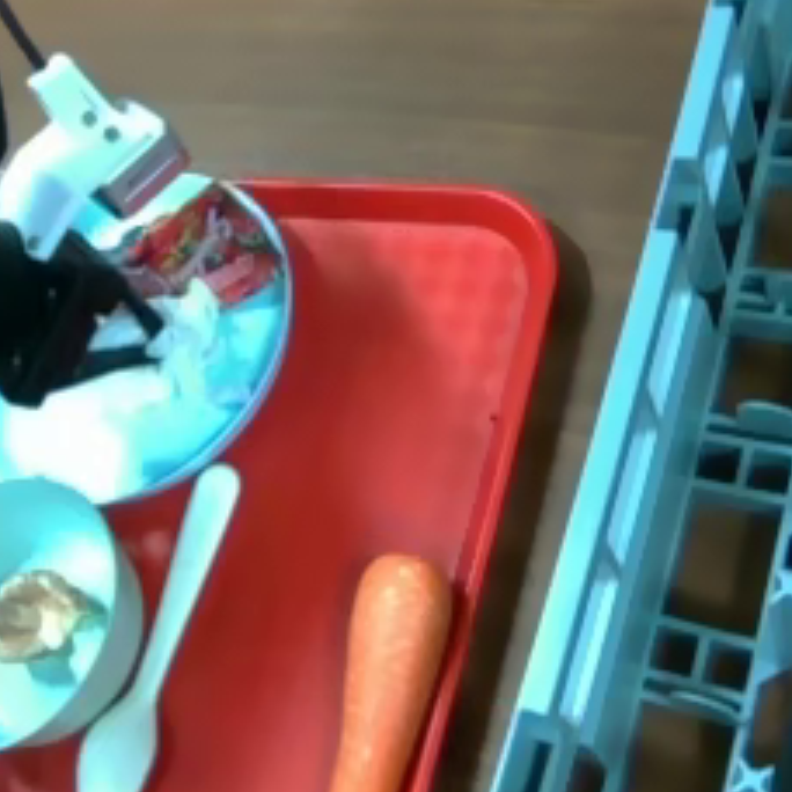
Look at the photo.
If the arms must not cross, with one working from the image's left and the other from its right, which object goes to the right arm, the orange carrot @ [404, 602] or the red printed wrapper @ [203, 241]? the orange carrot
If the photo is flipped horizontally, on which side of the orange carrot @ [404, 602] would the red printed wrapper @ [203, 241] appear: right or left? right
